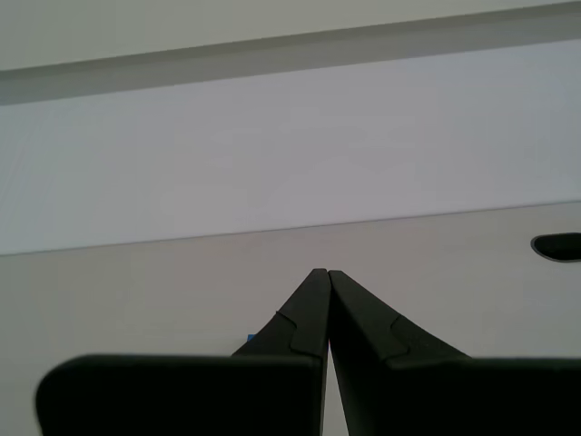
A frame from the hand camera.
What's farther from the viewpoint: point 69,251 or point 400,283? Point 69,251
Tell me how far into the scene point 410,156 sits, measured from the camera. 48.6 centimetres
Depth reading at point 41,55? 37.4 centimetres
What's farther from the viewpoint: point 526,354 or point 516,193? Point 516,193
